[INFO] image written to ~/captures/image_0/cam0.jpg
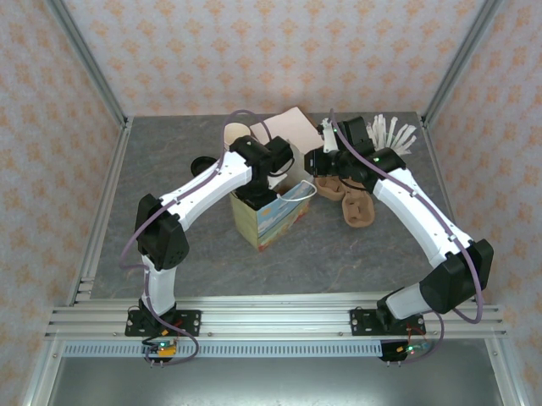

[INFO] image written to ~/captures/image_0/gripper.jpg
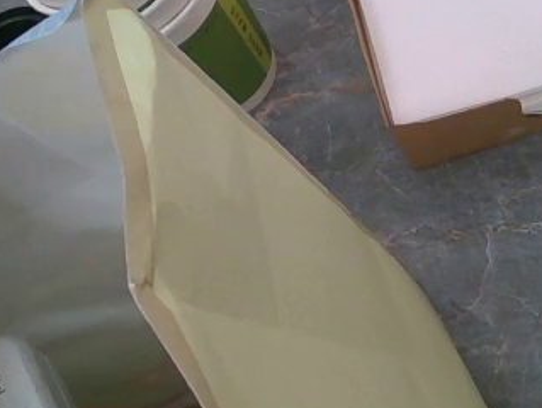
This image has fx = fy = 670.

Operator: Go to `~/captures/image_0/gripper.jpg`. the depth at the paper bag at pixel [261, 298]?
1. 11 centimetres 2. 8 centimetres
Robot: 1
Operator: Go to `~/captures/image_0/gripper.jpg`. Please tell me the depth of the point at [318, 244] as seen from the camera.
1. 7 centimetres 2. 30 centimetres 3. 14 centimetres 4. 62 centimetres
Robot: 3
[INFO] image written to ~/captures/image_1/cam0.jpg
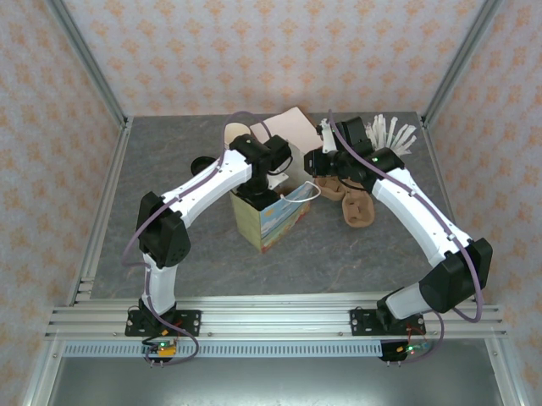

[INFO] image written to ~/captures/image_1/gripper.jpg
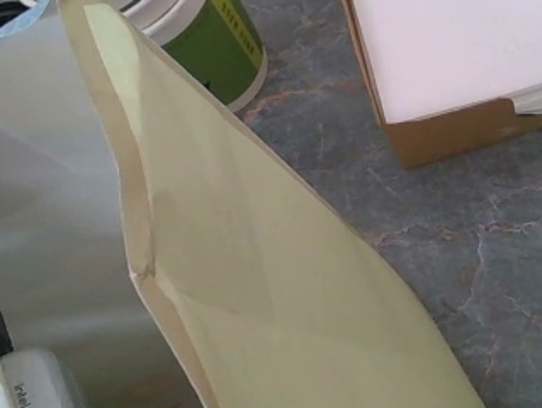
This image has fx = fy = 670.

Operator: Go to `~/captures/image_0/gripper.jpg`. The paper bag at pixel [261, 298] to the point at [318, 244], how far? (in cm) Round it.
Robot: 4 centimetres.
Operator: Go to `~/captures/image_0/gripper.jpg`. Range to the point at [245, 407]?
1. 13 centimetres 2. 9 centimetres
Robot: 2
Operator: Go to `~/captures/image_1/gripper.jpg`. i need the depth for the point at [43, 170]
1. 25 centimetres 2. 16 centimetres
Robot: 2
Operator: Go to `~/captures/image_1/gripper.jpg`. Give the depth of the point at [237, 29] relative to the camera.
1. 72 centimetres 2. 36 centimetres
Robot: 2
